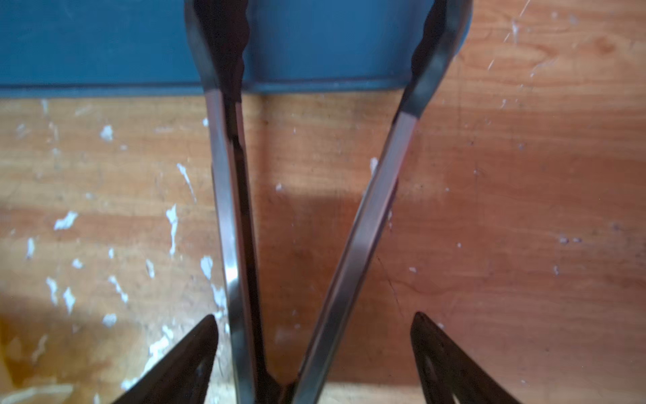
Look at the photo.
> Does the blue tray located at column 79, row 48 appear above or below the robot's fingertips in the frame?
Above.
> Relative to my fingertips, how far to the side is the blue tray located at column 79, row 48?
118 mm left.
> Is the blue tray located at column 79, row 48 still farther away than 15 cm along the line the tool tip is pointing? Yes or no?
No.
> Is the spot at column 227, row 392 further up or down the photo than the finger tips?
Down.
